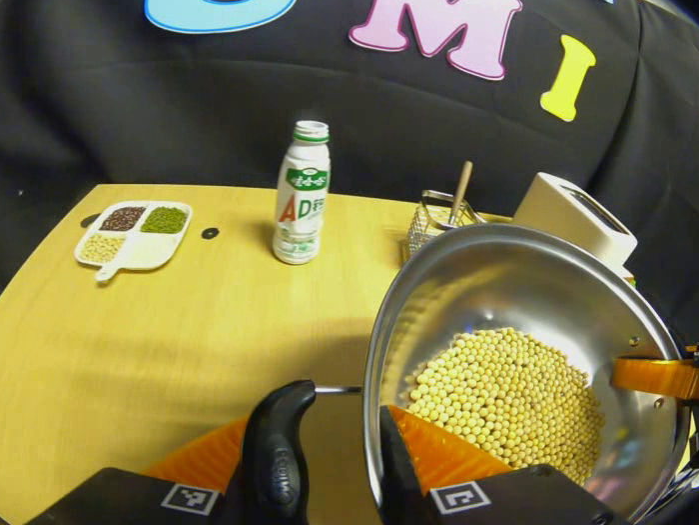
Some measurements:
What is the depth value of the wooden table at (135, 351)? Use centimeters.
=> 28.8
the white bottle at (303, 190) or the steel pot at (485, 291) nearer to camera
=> steel pot
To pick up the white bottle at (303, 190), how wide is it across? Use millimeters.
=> 59
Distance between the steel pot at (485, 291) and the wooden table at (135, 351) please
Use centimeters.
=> 34.2
